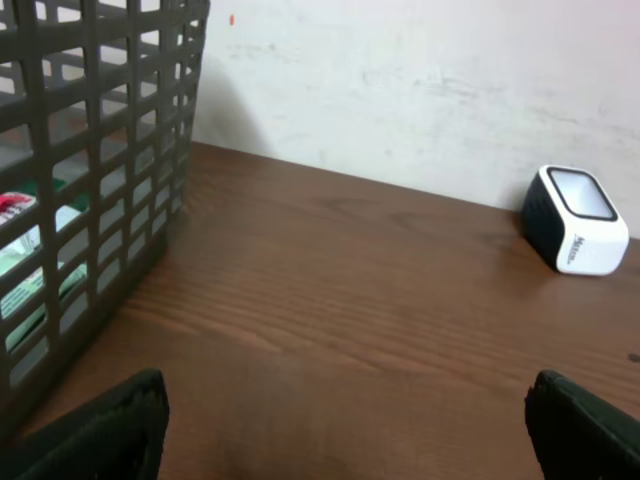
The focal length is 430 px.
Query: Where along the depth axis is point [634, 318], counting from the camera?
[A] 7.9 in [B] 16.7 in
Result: [B] 16.7 in
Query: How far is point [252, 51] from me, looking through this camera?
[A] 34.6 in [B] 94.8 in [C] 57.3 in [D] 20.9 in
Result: [D] 20.9 in
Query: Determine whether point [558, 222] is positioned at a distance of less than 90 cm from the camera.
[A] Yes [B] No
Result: [A] Yes
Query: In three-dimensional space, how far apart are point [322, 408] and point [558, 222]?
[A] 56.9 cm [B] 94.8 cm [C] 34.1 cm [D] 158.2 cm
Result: [C] 34.1 cm
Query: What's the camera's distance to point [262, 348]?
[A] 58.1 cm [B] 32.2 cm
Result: [B] 32.2 cm
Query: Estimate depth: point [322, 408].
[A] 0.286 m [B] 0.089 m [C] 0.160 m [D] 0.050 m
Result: [A] 0.286 m
